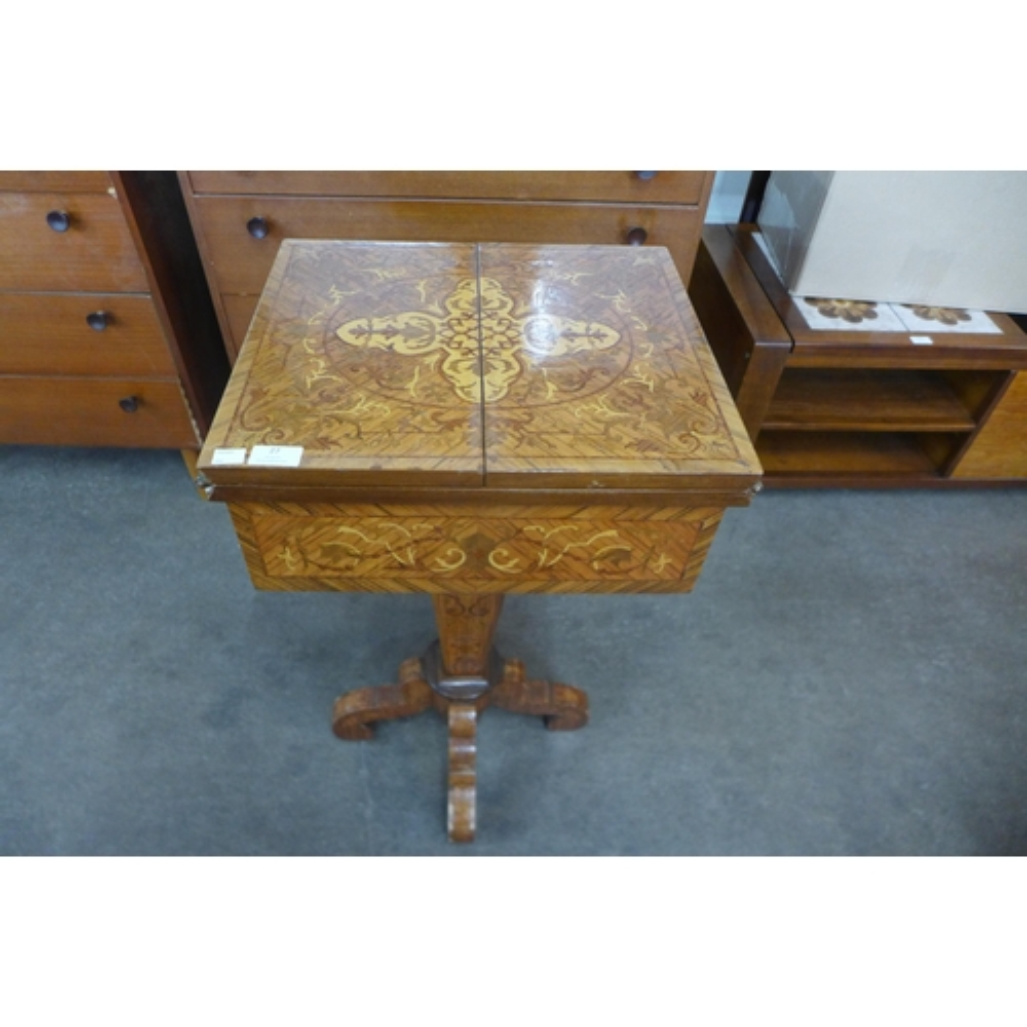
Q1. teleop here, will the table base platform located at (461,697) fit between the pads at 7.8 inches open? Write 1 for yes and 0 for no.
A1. 0

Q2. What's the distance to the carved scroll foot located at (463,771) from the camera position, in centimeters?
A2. Estimated at 125.2 centimeters.

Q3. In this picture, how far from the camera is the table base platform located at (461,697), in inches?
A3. Maybe 50.3 inches.

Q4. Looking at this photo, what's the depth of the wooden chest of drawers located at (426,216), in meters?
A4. Maybe 1.331 meters.

